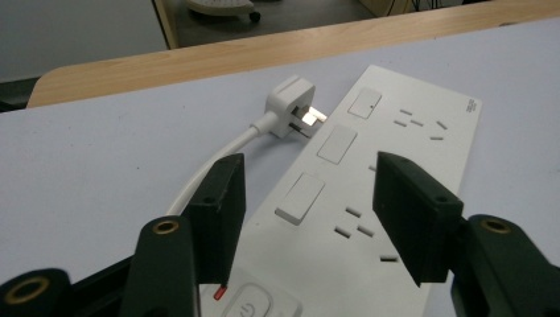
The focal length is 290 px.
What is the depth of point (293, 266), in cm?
12.7
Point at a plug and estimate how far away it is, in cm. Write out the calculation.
Position in the image: (291, 111)
Endpoints: (271, 132), (314, 89)
Span in the image = √((314 − 271)² + (132 − 89)²) = 61 px
Actual span ≈ 4.2 cm
Depth = focal length × actual span ÷ span in the image = 290 × 4.2 ÷ 61 = 20.0 cm
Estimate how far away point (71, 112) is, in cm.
22.7
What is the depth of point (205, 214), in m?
0.07
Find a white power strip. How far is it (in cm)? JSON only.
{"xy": [320, 267], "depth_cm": 12.6}
